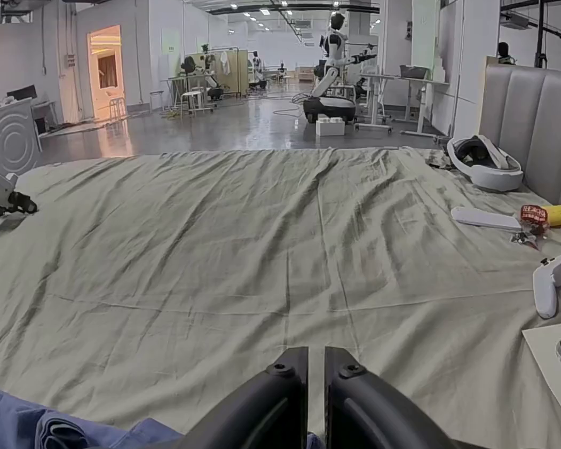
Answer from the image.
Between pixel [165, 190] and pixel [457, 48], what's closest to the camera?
Pixel [165, 190].
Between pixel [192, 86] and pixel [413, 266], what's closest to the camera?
Pixel [413, 266].
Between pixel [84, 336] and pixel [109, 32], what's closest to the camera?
Pixel [84, 336].
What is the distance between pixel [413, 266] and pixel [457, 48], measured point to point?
Approximately 347.2 cm.
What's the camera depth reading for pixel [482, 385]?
Approximately 23.7 cm.
